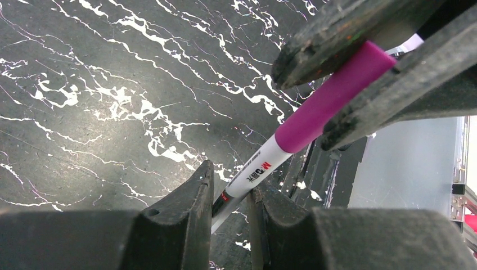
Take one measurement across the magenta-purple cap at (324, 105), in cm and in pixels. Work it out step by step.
Actual size ≈ 4.0 cm
Edge pixels: (281, 148), (382, 50)
Size in pixels = √((382 - 281)² + (148 - 50)²) = 141 px
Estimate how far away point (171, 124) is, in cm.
32.6
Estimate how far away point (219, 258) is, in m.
0.33
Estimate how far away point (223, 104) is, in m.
0.37
